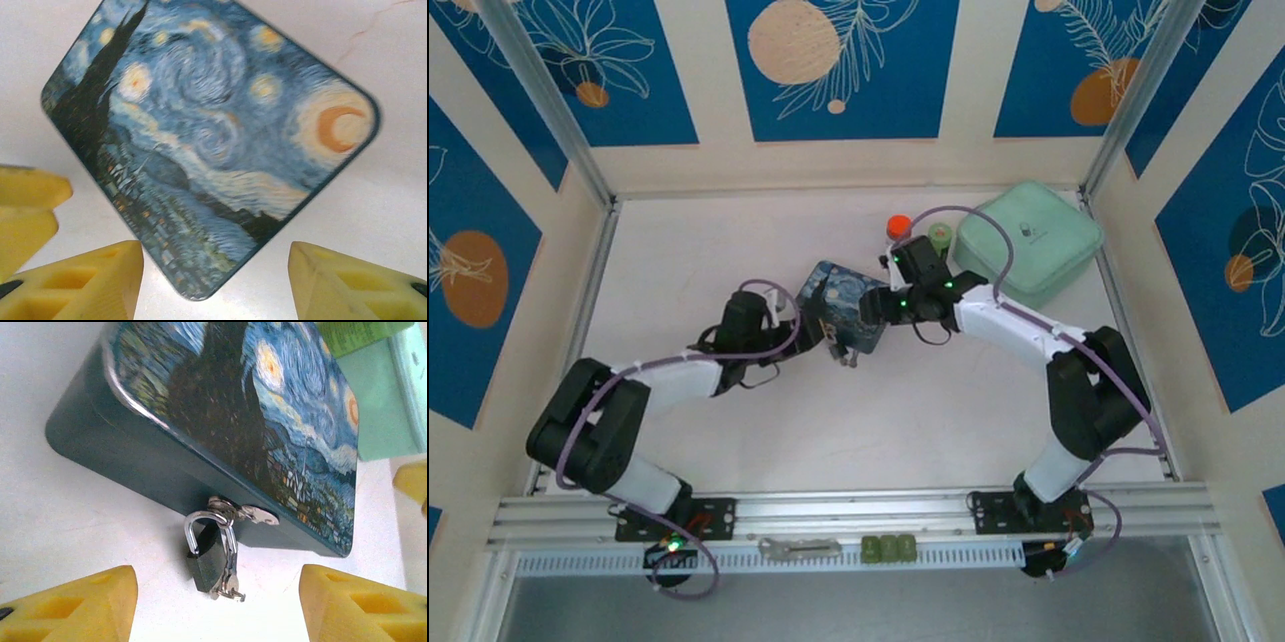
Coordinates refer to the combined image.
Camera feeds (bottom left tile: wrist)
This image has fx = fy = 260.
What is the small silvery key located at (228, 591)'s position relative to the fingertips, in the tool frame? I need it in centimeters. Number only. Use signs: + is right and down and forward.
(0.7, 7.0, 5.3)
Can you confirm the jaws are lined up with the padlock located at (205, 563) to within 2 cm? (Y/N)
N.
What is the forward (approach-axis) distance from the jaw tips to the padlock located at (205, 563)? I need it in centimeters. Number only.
5.0
